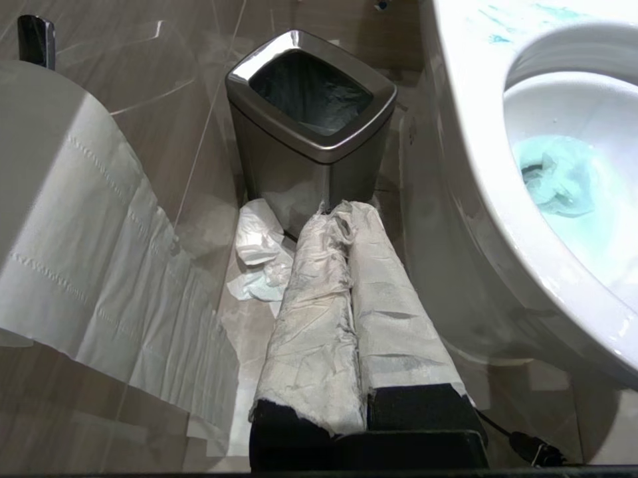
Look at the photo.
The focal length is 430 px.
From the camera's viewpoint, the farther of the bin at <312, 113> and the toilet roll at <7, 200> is the bin.
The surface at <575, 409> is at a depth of 75.0 centimeters.
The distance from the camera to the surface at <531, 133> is 61.7 centimeters.
